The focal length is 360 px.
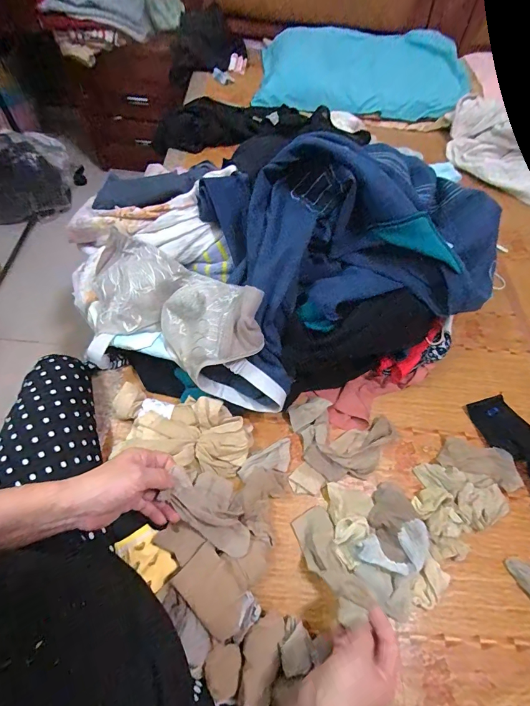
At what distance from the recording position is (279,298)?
527mm

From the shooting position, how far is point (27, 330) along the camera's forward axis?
124.0 cm

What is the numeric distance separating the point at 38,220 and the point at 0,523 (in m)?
1.419

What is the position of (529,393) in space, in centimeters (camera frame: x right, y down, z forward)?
(51.4, 7.9, 69.1)

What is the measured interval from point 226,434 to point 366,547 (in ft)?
0.837

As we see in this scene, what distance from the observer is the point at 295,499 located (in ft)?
1.869

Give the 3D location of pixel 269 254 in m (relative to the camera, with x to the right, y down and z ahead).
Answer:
(0.006, -0.147, 0.534)

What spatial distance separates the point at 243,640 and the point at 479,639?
0.326 m

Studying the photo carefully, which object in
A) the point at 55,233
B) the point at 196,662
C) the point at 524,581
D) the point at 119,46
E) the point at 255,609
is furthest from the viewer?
the point at 55,233

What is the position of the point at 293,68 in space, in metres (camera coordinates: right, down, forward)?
(0.094, -0.946, 1.184)

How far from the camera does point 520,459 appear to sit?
0.621 m

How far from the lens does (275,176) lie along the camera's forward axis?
53.5cm

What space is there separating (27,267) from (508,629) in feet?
5.230

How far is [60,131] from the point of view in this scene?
147.6 cm

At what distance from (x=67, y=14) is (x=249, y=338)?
136.0 centimetres

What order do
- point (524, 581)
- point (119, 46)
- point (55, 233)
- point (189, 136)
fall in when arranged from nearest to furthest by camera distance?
point (524, 581) → point (189, 136) → point (119, 46) → point (55, 233)

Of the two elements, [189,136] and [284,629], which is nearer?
[284,629]

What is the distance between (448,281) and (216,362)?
0.380 m

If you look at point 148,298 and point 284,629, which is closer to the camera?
point 284,629

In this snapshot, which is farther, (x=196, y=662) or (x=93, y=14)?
(x=93, y=14)

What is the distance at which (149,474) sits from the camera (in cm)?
39.8

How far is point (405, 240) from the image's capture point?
1.759ft

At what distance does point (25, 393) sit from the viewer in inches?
21.37
